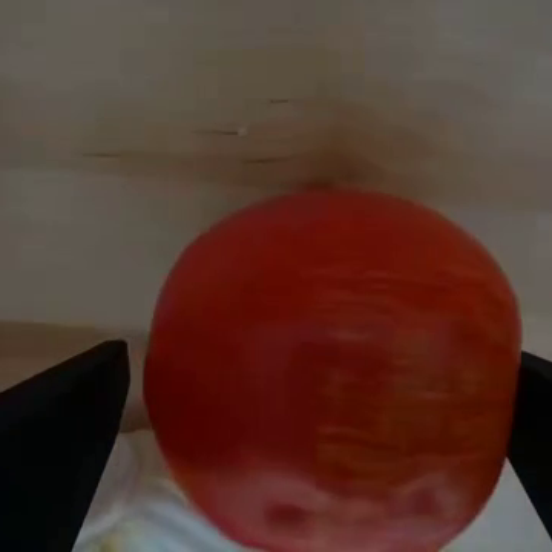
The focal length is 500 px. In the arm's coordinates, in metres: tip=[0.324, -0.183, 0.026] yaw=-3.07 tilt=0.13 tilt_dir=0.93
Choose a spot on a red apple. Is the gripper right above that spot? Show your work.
Red apple: at (336, 368)
Going straight down, the gripper lands at: (315, 367)
Gap right in the picture ≈ 0.003 m
Gap up in the picture ≈ 0.022 m
Picture right, in the arm's axes = (cos(yaw), sin(yaw)) = (cos(-3.07), sin(-3.07)) = (-0.997, -0.072)
Picture up, in the arm's axes = (-sin(yaw), cos(yaw)) = (0.072, -0.997)
Move = gap right × picture right + gap up × picture up = 0.003 × (-0.997, -0.072) + 0.022 × (0.072, -0.997) = (-0.001, -0.022) m
New position = tip + move = (0.324, -0.183) + (-0.001, -0.022) = (0.323, -0.205) m
Length of the move = √((-0.001)² + (-0.022)²) = 0.022 m
Lined up (within 0.02 m)? 0.022 ≥ 0.02, so no
